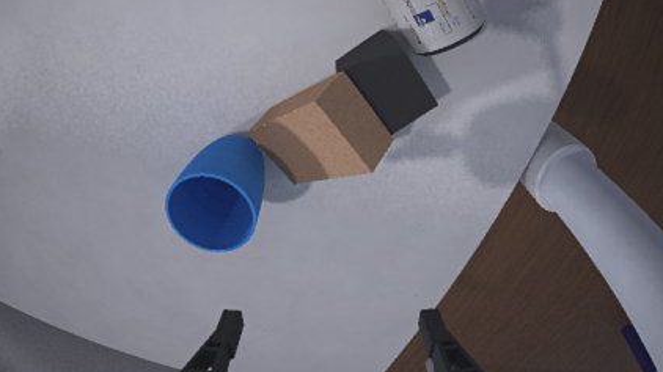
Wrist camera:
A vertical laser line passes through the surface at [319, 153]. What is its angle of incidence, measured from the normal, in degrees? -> 40
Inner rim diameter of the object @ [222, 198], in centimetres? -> 7.3
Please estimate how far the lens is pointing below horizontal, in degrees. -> 60
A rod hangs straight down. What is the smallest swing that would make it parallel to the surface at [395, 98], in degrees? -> 90
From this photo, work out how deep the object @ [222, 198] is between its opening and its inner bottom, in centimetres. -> 8.9
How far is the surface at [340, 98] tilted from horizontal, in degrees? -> 50
